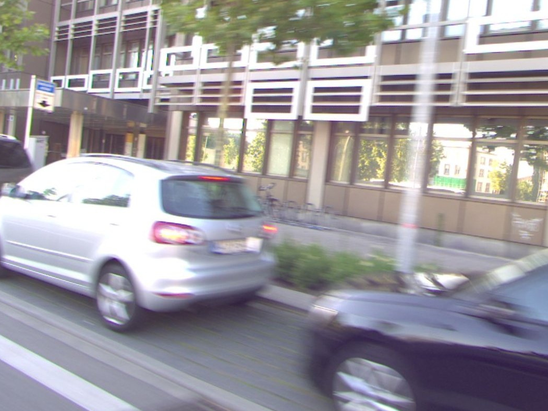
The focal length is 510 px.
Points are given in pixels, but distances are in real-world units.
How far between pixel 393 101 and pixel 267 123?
5.05 m

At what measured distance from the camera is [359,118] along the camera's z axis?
45.4 feet

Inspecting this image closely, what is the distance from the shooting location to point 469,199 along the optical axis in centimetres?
1264

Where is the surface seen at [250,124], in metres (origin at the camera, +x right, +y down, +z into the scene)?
(-0.77, -2.79, 18.82)

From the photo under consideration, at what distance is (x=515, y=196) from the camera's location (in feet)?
39.0

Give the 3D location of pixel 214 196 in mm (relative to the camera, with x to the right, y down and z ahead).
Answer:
(-569, -83, 5304)

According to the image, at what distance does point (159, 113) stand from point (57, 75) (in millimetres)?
12225

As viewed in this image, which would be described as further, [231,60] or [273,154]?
[273,154]

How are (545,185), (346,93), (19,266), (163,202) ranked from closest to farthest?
(163,202), (19,266), (545,185), (346,93)

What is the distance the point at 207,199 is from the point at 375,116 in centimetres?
1052

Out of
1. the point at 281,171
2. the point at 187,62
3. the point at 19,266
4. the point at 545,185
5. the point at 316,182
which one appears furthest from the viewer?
the point at 187,62

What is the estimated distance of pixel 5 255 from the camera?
260 inches

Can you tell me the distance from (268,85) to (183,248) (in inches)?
474

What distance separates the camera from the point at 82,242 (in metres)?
5.43

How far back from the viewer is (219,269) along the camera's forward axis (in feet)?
17.0

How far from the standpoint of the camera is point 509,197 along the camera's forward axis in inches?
471

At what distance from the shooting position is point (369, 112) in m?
14.9

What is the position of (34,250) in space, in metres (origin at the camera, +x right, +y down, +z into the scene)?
(-2.51, 0.46, 6.04)

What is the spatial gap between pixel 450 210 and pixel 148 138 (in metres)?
19.0

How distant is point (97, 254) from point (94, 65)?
2884cm

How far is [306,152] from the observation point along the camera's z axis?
1686cm

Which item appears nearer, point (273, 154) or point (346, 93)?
point (346, 93)

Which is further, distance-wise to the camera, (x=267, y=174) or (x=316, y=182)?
(x=267, y=174)
